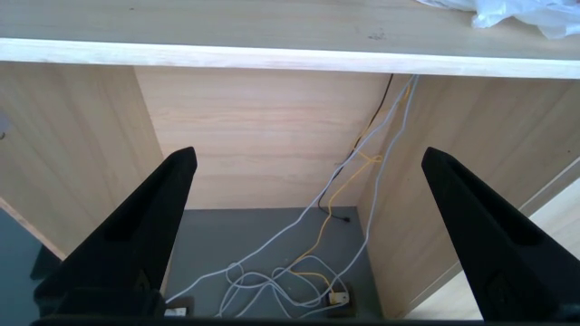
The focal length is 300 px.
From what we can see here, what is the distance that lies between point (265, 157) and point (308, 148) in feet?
0.482

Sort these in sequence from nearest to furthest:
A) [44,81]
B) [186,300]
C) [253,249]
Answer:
1. [44,81]
2. [186,300]
3. [253,249]

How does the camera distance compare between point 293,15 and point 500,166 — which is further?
point 500,166

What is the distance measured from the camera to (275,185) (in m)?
1.121

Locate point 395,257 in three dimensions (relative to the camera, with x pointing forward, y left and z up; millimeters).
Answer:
(926, -314, -265)

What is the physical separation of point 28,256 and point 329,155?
1.078m

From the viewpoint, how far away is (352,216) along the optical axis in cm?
121.8

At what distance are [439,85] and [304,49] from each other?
1.969 ft

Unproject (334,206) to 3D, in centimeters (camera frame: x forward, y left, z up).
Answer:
(123.7, -17.6, -15.0)

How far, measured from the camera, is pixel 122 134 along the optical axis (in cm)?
69.8

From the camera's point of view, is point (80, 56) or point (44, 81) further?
point (44, 81)

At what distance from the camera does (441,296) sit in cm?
75.2

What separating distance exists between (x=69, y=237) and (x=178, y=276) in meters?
0.579

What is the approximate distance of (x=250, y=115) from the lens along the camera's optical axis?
883 mm

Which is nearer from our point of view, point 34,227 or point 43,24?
point 43,24

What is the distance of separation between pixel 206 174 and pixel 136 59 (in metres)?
0.866

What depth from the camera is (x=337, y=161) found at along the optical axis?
1046 mm

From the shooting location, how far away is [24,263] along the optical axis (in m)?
1.027

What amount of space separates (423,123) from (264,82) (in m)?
0.422

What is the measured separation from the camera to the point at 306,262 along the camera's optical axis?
1096mm

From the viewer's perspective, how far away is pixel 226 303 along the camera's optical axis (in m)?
1.002

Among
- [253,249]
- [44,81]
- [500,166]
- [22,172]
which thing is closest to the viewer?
[22,172]

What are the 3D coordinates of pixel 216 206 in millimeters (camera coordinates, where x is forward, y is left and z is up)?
(1195, 294, -145)
